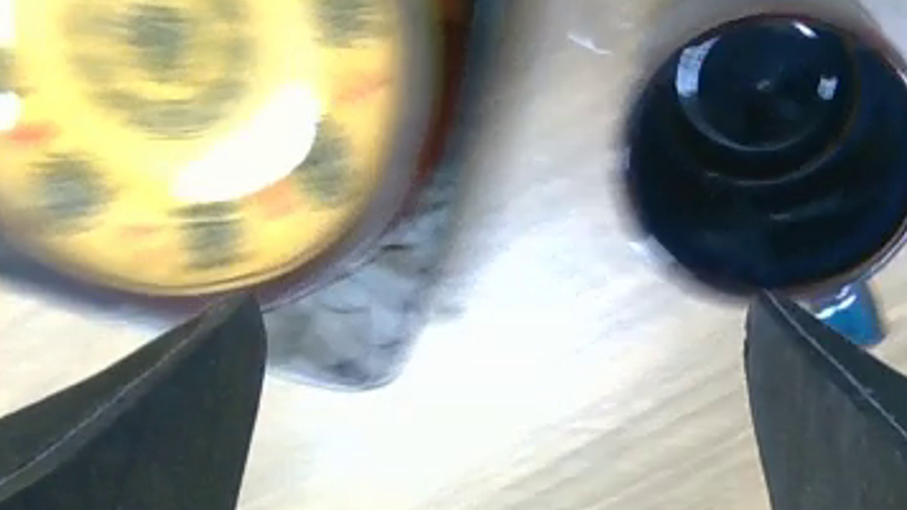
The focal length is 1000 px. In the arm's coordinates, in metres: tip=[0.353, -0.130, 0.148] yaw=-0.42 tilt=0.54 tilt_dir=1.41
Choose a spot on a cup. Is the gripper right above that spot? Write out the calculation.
Cup: at (778, 154)
Spot straight below the gripper: (596, 82)
Gap right in the image ≈ 0.050 m
Gap up in the image ≈ -0.013 m
Image right, in the arm's axes = (cos(yaw), sin(yaw)) = (cos(-0.42), sin(-0.42)) = (0.913, -0.408)
Image up, in the arm's axes = (-sin(yaw), cos(yaw)) = (0.408, 0.913)
Move = gap right × image right + gap up × image up = 0.050 × (0.913, -0.408) + (-0.013) × (0.408, 0.913) = (0.040, -0.032) m
Target = tip + move = (0.353, -0.130) + (0.040, -0.032) = (0.393, -0.162) m
Length of the move = √(0.040² + (-0.032)²) = 0.051 m
Lined up (within 0.02 m)? 0.051 ≥ 0.02, so no
